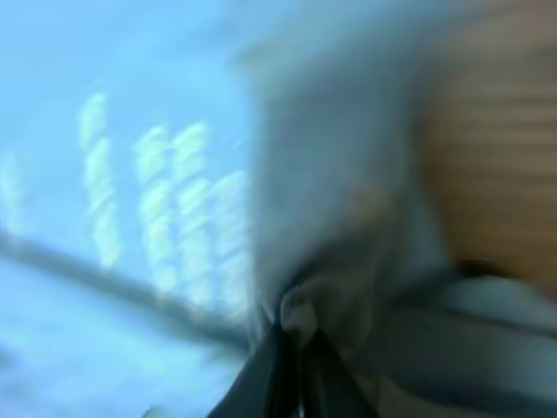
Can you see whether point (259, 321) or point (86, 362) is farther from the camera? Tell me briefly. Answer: Probably point (86, 362).
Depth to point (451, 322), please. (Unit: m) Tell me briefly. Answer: 0.157 metres or so.
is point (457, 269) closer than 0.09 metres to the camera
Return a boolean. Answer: false
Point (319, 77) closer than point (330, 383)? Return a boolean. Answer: false
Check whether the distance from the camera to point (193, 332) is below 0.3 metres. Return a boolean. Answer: true
